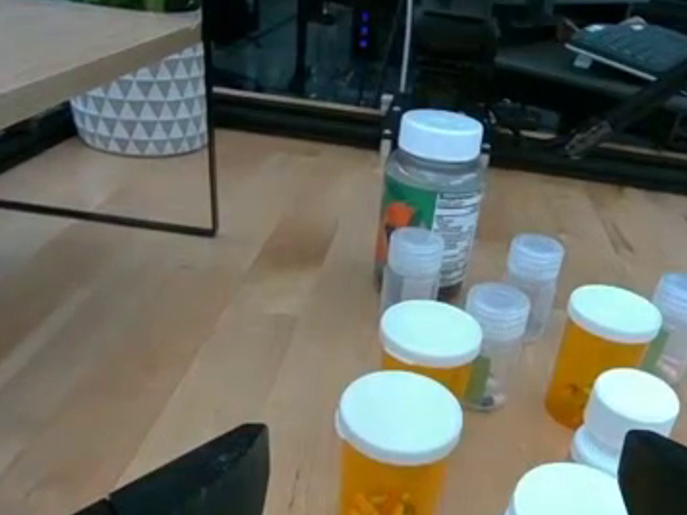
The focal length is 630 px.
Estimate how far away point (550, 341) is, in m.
0.426
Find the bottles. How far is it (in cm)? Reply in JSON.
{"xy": [401, 465], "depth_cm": 22.7}
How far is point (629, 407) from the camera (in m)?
0.256
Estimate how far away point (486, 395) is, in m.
0.351
